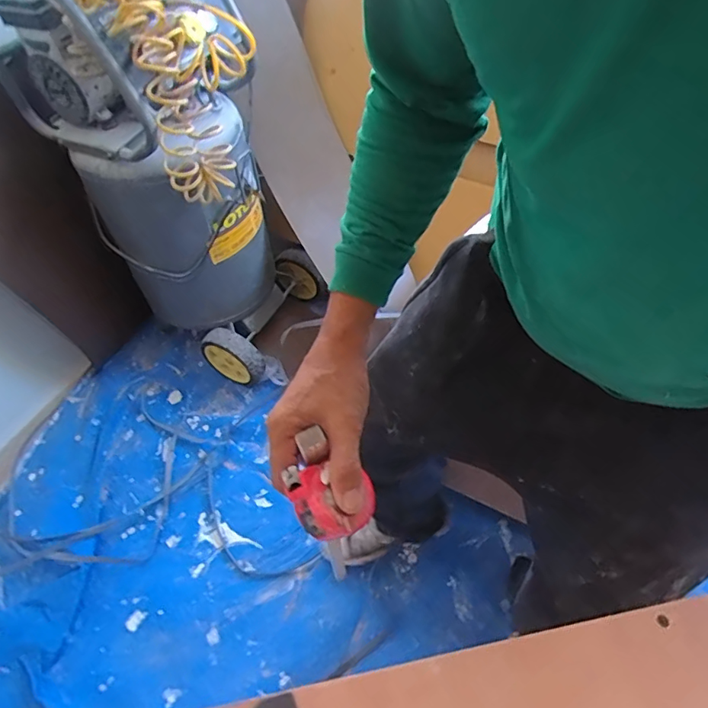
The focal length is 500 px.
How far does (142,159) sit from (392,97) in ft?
2.426

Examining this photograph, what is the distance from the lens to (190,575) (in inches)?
45.78

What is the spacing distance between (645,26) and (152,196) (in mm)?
1034

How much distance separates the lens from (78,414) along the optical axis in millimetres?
1400

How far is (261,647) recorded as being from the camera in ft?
3.474

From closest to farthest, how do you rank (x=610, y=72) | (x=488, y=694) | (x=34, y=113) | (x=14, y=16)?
(x=610, y=72) < (x=488, y=694) < (x=14, y=16) < (x=34, y=113)

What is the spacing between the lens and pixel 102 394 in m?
1.421

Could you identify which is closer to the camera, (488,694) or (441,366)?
(488,694)

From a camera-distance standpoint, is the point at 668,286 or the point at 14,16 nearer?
the point at 668,286

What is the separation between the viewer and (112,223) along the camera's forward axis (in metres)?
1.127

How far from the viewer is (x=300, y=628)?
1.073 meters

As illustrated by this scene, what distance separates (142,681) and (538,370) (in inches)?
40.32

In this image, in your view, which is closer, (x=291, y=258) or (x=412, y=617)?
(x=412, y=617)

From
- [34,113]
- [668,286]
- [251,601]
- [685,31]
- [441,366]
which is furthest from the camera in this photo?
[251,601]

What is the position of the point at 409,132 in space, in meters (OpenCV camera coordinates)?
(0.046, -0.182, 0.400)

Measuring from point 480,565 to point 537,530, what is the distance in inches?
22.98

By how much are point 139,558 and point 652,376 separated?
3.878 feet

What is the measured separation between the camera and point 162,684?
1029 mm

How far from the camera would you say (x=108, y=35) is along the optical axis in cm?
77.2

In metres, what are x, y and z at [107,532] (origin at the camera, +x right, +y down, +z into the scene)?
(-0.591, 0.426, 1.203)

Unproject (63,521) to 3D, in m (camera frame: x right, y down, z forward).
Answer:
(-0.706, 0.406, 1.216)

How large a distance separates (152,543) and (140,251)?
2.293 feet

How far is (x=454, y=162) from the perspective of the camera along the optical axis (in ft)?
1.422
